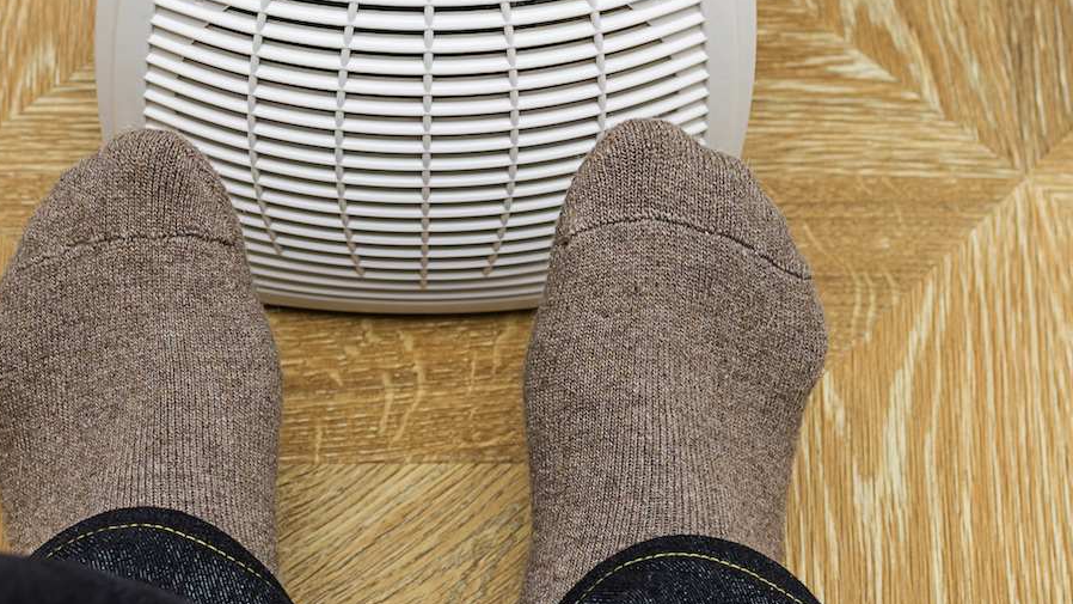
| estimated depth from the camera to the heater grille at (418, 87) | 59 cm |
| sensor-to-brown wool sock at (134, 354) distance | 66 cm |
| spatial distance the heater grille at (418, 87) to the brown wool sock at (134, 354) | 16 cm |
